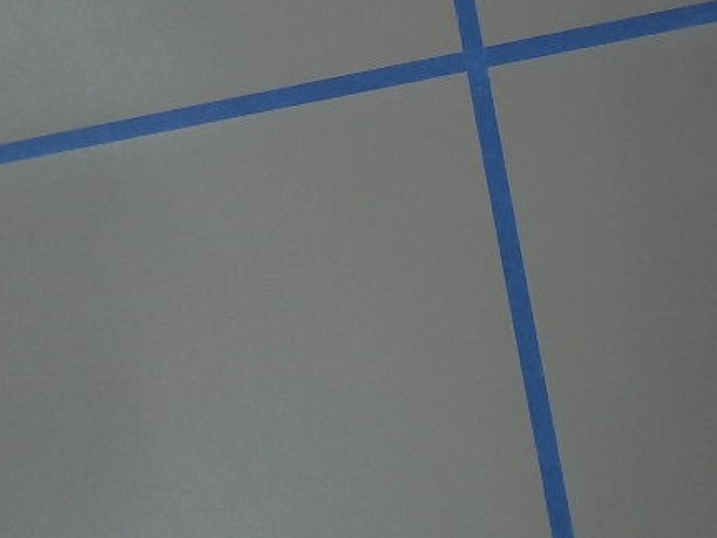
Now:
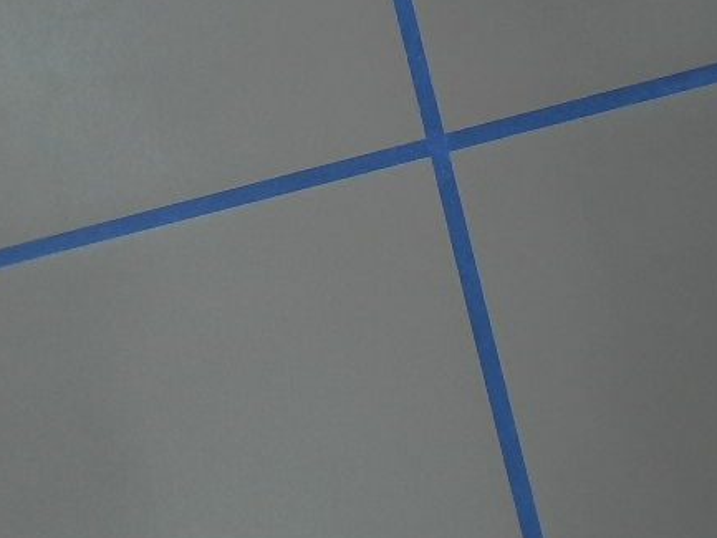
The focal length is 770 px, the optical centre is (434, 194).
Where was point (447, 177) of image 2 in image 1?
[484, 95]
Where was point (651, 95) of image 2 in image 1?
[715, 16]
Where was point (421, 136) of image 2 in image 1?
[458, 49]
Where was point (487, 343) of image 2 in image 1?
[517, 278]
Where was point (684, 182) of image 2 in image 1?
out of view
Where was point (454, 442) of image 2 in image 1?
[475, 382]
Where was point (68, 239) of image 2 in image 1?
[63, 141]
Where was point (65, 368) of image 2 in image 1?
[55, 280]
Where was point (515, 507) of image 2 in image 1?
[537, 454]
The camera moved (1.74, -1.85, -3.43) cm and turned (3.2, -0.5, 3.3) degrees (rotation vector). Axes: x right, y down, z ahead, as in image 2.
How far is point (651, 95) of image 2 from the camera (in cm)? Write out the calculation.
Match in image 1: (715, 16)
Lens distortion: small
With the camera's turn undone = (715, 16) rotated by (-3.2, 0.5, -3.3) degrees = (710, 44)
Disparity in x = 710 − 651 = 59 px
Pixels from centre = 710 − 434 = 276 px
Depth = (focal length × move right − pixels from centre × move ahead) / disparity = (770 × 1.74 − 276 × (-3.43)) / 59 = (1339.8 − (-946.68)) / 59 = 2286.48 / 59 = 38.8 cm
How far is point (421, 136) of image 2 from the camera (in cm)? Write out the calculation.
Match in image 1: (458, 49)
Lens distortion: small
With the camera's turn undone = (458, 49) rotated by (-3.2, 0.5, -3.3) degrees = (457, 92)
Disparity in y = 92 − 136 = -44 px
Pixels from centre = 92 − 194 = -102 px
Depth = (focal length × move down − pixels from centre × move ahead) / disparity = (770 × (-1.85) − (-102) × (-3.43)) / (-44) = (-1424.5 − 349.86) / (-44) = -1774.36 / (-44) = 40.3 cm
